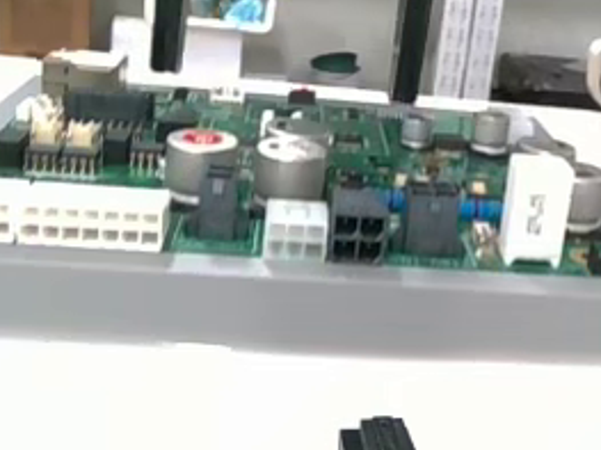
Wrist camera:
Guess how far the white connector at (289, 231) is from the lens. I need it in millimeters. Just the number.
203

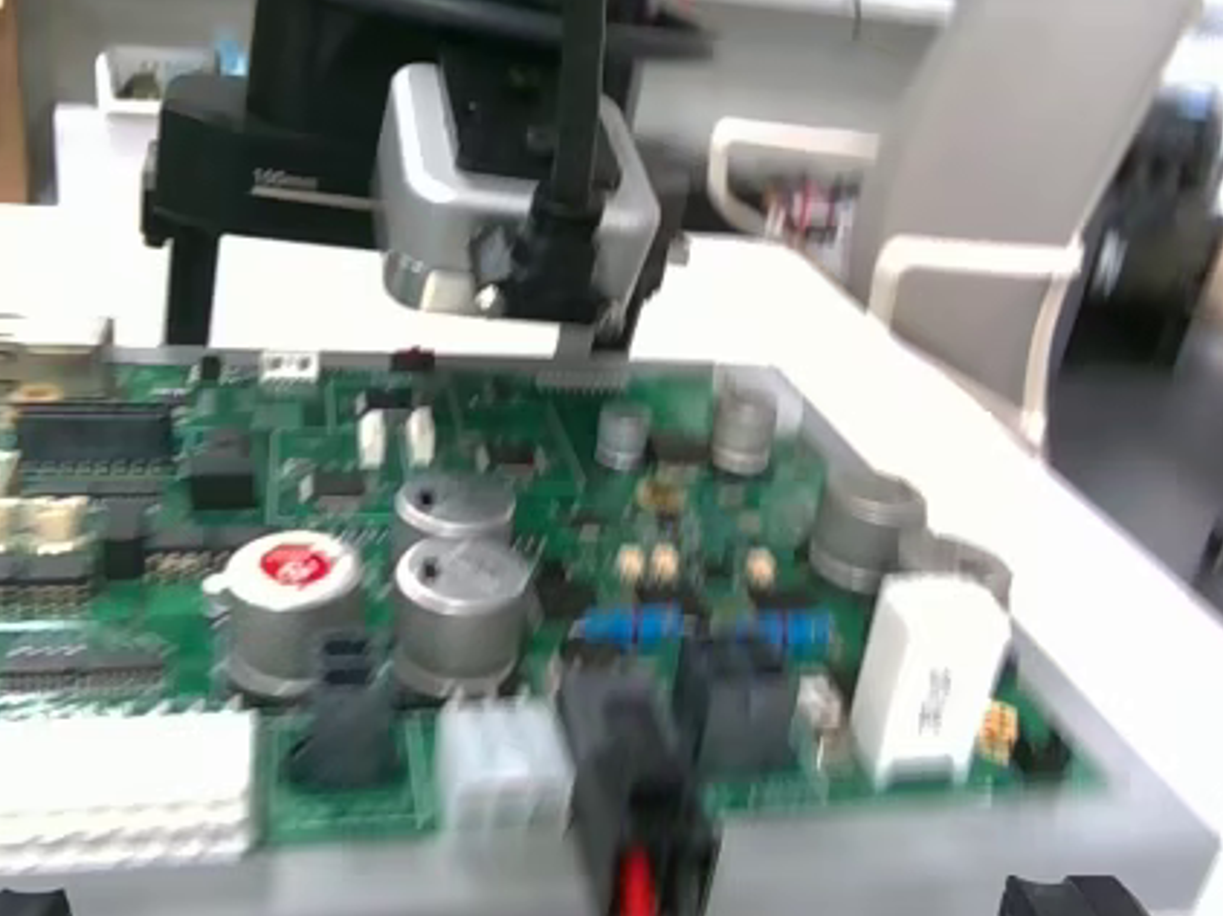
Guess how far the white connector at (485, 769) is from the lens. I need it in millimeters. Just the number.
130

